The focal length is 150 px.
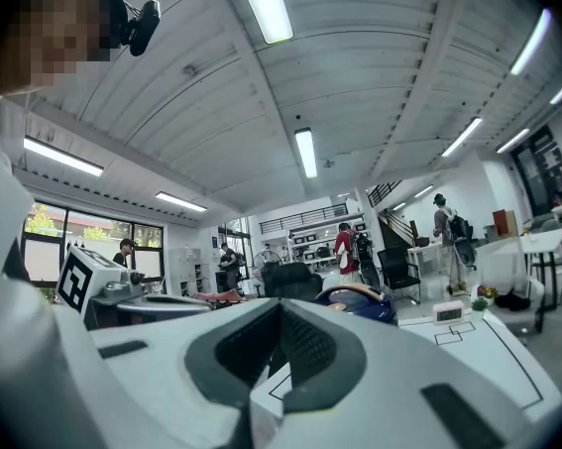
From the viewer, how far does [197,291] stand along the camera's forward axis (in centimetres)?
390.2

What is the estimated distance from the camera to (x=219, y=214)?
14.732ft

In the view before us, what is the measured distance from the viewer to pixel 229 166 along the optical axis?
2.45m

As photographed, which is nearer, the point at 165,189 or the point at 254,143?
the point at 254,143

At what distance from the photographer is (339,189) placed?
379.4 cm

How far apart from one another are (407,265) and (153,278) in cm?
582.1

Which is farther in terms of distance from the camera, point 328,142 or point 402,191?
point 402,191

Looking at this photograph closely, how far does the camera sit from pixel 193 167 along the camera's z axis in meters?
2.25

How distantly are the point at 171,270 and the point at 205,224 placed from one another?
1697mm

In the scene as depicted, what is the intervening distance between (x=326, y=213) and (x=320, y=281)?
3682 mm

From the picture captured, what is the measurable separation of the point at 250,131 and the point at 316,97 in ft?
3.10

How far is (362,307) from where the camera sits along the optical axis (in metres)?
0.32

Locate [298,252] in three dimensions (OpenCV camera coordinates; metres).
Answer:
(0.427, 0.668, 3.547)

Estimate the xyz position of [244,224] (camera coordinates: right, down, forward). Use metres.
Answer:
(-1.236, -0.002, 4.965)

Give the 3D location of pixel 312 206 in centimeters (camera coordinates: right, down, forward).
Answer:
(103.0, -58.5, 480.5)

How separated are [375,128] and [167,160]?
3.35 m

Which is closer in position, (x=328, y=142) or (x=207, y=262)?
(x=328, y=142)

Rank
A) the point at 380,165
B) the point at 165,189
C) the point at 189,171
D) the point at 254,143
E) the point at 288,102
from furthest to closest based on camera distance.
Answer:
the point at 380,165, the point at 165,189, the point at 189,171, the point at 254,143, the point at 288,102

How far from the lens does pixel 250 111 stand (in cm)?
151.9

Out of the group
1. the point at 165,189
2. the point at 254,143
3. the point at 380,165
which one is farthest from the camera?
the point at 380,165

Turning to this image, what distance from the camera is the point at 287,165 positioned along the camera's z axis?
273.8 centimetres

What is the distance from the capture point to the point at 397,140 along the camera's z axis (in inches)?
81.41

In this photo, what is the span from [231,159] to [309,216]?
311.3 centimetres
